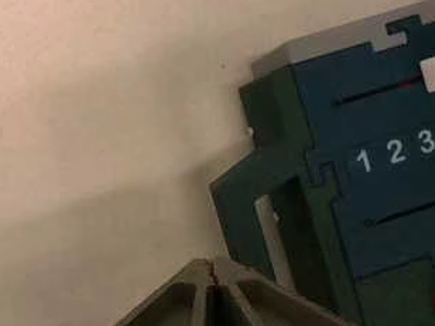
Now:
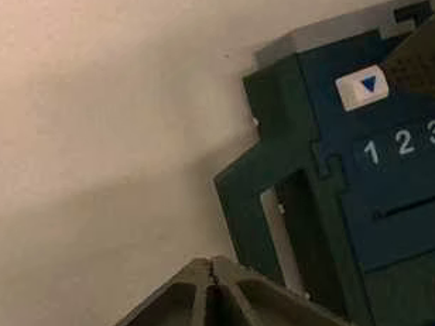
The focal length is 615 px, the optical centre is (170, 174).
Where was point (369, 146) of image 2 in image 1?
[361, 154]
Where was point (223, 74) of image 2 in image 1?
[220, 84]
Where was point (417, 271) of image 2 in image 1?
[408, 278]
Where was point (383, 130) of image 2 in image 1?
[375, 140]
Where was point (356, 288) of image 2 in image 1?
[349, 294]
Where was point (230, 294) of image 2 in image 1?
on the gripper
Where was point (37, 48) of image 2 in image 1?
[37, 58]
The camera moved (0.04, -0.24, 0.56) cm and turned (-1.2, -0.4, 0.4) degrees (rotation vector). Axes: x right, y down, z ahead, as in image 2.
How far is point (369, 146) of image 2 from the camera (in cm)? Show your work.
In image 1: (361, 154)
Lens distortion: small
With the camera's turn undone = (361, 154) rotated by (1.2, 0.4, -0.4) degrees = (366, 140)
Shift in y = 140 − 146 = -6 px, too small to triangulate
Depth ≈ 26.4 cm
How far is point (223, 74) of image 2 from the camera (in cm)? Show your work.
In image 1: (220, 84)
Lens distortion: small
With the camera's turn undone = (220, 84) rotated by (1.2, 0.4, -0.4) degrees = (224, 70)
Shift in y = 70 − 74 = -4 px, too small to triangulate
Depth ≈ 34.5 cm
